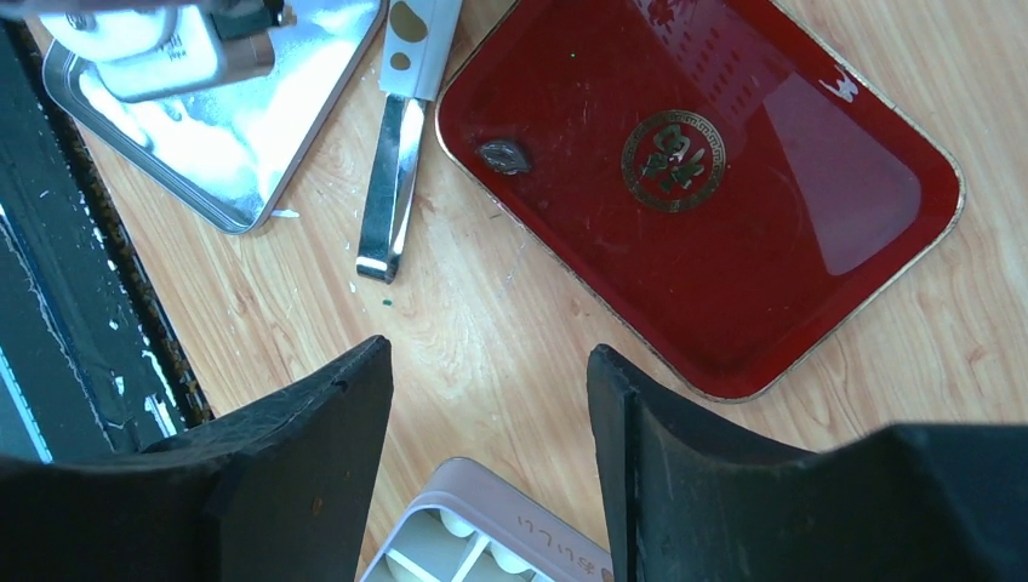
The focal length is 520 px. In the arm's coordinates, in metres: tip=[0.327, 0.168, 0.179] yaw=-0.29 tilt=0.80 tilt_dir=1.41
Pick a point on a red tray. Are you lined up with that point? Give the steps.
Red tray: at (727, 182)
Where the gripper would land if lowered vertically: (539, 295)
Offset right in the picture ≈ 0.105 m
Offset up in the picture ≈ 0.064 m
Picture right, in the arm's axes = (cos(yaw), sin(yaw)) = (cos(-0.29), sin(-0.29)) = (0.958, -0.286)
Picture up, in the arm's axes = (-sin(yaw), cos(yaw)) = (0.286, 0.958)
Move = offset right · picture right + offset up · picture up = 0.105 · (0.958, -0.286) + 0.064 · (0.286, 0.958) = (0.119, 0.031) m
Target = tip + move = (0.327, 0.168) + (0.119, 0.031) = (0.446, 0.199) m
Distance to move = √(0.119² + 0.031²) = 0.123 m
Lined up (within 0.02 m)? 0.123 ≥ 0.02, so no
